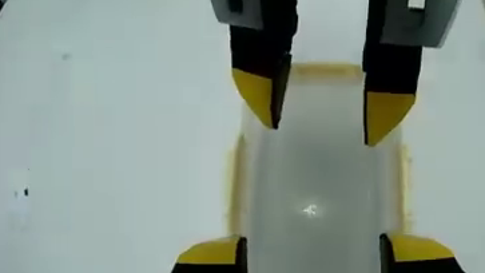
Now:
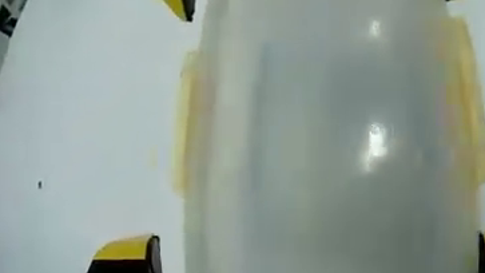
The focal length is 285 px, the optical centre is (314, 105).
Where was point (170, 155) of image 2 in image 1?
[179, 197]
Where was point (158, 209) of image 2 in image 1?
[164, 238]
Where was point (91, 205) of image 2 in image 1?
[90, 225]
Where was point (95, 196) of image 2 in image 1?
[96, 217]
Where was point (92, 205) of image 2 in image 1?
[92, 225]
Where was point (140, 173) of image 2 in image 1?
[149, 206]
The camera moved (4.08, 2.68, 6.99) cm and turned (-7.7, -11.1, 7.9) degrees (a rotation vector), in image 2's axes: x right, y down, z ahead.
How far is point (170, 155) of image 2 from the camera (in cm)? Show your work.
Match in image 1: (179, 197)
Lens distortion: too large to triangulate
Depth ≈ 18.9 cm
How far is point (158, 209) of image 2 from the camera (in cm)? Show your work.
Match in image 1: (164, 238)
Lens distortion: too large to triangulate
Depth ≈ 18.0 cm
